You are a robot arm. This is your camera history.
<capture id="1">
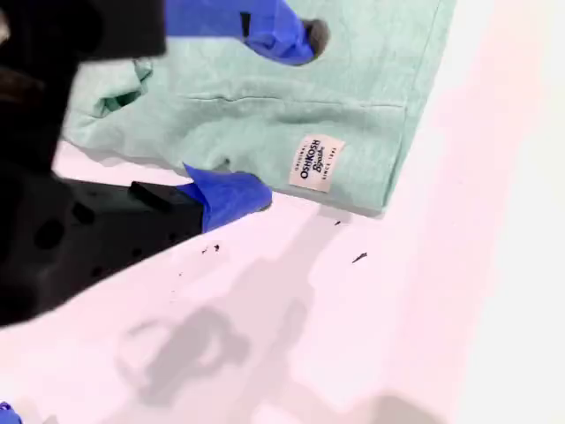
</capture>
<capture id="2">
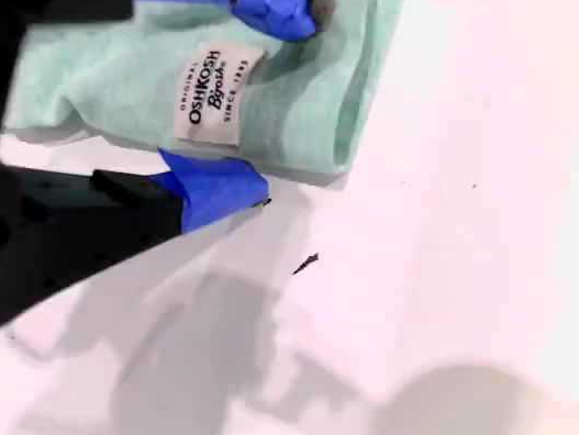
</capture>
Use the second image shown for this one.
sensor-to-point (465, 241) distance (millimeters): 96
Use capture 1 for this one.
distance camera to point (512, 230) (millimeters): 129
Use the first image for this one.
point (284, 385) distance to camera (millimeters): 144
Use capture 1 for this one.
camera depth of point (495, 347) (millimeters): 123
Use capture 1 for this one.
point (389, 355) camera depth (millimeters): 134
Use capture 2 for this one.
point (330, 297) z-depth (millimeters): 105
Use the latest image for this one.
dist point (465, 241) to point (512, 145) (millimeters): 24
